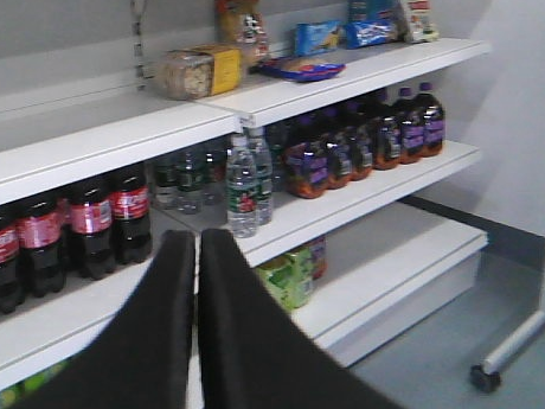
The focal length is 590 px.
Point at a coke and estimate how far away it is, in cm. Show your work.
Position in the image: (130, 228)
Edges: (113, 214), (149, 212)
Span in the image = √((149 − 113)² + (214 − 212)²) = 36 px
True span ≈ 7.1 cm
Depth = focal length × true span / span in the image = 590 × 7.1 / 36 = 116.4 cm
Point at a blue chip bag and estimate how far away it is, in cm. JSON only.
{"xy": [315, 38], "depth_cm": 156.1}
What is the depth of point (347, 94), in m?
1.244
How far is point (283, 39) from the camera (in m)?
1.605
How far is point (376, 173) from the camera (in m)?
1.515
